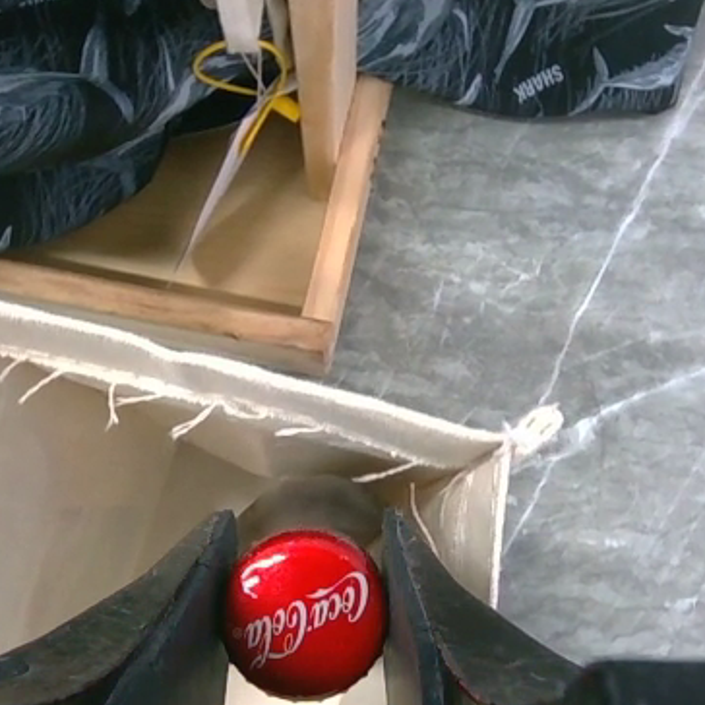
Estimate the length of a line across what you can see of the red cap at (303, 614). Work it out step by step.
Physical span: about 2.0 cm
Edge pixels: (225, 614), (386, 614)
Apparent span = 386 - 225 = 161 px
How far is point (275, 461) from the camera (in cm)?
21.1
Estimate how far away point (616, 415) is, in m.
0.410
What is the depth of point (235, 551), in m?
0.135
